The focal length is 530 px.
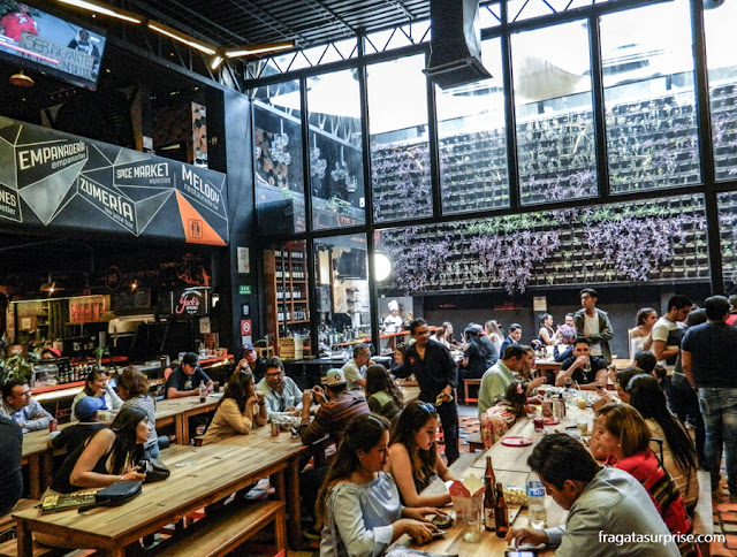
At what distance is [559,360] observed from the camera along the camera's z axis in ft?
26.5

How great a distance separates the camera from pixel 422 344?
569 centimetres

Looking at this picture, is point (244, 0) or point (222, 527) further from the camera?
point (244, 0)

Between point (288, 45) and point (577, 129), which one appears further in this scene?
point (577, 129)

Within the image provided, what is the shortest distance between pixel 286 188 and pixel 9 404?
222 inches

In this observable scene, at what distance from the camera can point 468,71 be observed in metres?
5.76

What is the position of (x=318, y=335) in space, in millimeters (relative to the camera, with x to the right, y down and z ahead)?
(-888, 1011, 9438)

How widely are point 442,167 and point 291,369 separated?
13.8 feet

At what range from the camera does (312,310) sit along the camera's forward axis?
919 centimetres

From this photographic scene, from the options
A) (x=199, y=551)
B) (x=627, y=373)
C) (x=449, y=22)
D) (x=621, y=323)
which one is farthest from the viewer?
(x=621, y=323)

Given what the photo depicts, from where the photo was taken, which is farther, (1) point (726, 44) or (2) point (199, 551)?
(1) point (726, 44)

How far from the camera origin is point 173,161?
816cm

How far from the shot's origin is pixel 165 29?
18.1 feet

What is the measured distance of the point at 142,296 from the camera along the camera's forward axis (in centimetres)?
1138

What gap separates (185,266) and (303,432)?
615 centimetres

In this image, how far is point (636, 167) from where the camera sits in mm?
7176

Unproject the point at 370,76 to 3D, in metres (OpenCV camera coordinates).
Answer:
(0.03, -3.35, 8.81)

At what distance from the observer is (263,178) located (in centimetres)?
973

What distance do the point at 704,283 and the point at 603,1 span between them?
279 inches

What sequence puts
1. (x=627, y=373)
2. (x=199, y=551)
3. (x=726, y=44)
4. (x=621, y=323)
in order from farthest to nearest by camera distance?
1. (x=621, y=323)
2. (x=726, y=44)
3. (x=627, y=373)
4. (x=199, y=551)

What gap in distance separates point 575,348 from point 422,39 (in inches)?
213

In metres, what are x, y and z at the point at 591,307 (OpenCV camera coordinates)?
(2.84, 0.37, 6.79)

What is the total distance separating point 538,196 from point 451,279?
20.1 feet
